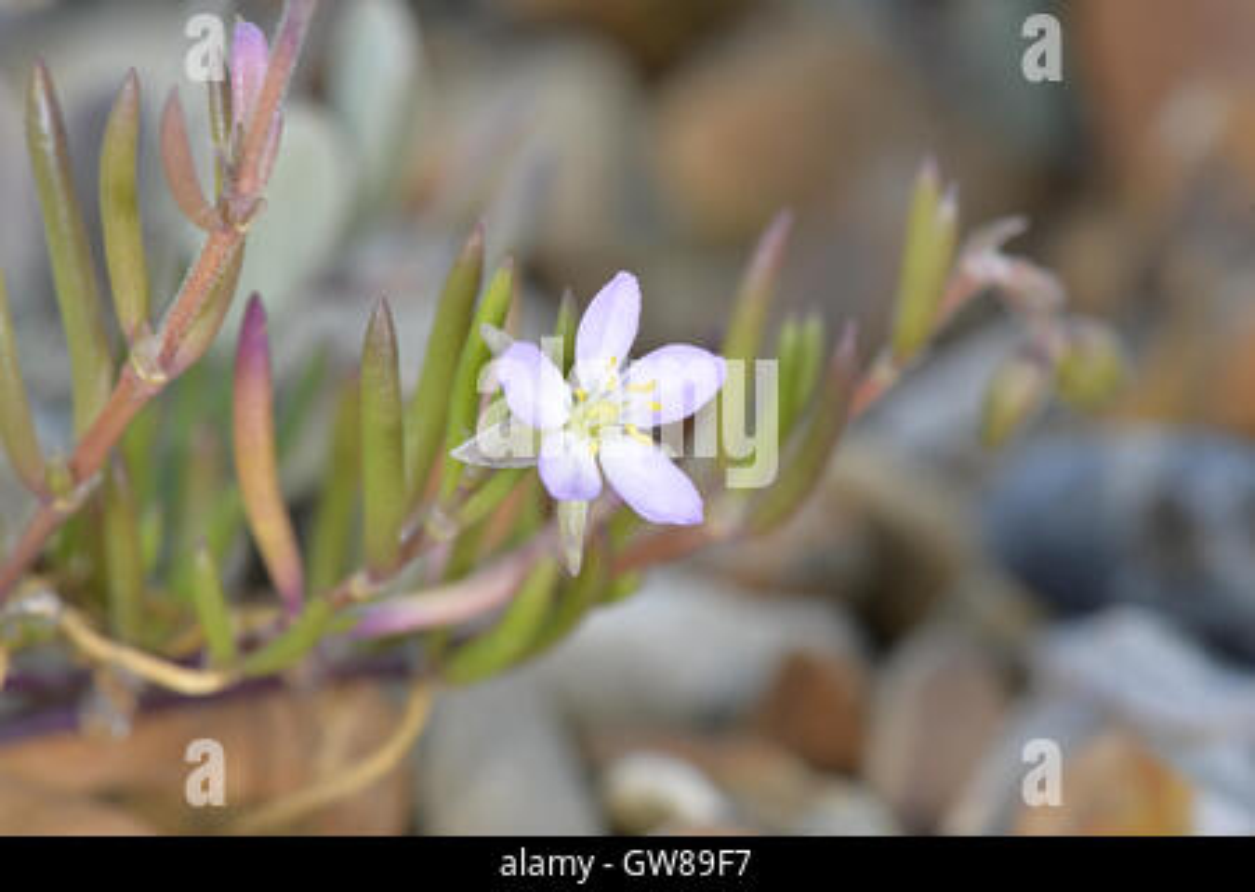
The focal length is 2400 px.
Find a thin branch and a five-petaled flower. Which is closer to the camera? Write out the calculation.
Thin branch: pixel (347, 776), depth ≈ 13.2 cm
Five-petaled flower: pixel (606, 411), depth ≈ 10.6 cm
Comparison: 10.6 < 13.2
Closer: five-petaled flower
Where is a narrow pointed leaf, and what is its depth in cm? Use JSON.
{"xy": [68, 252], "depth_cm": 11.6}
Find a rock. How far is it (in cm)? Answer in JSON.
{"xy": [684, 653], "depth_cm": 17.0}
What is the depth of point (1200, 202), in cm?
20.3
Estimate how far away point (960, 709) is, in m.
0.160
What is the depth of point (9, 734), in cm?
13.0
